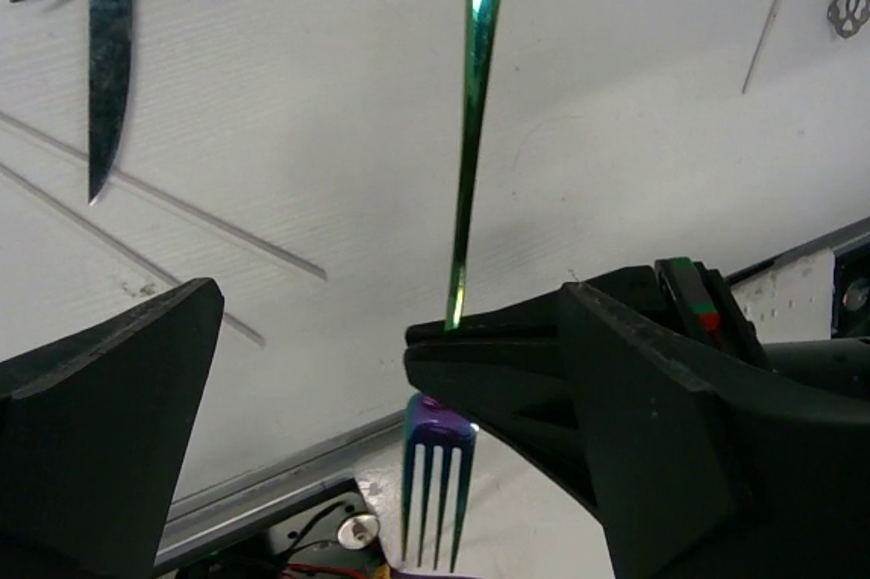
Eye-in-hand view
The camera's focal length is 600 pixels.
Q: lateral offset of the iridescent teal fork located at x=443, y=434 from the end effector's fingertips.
Approximately 1.6 cm right.
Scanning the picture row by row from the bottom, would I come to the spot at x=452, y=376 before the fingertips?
Yes.
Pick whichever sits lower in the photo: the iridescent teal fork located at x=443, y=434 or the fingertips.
In the photo, the iridescent teal fork located at x=443, y=434 appears lower than the fingertips.
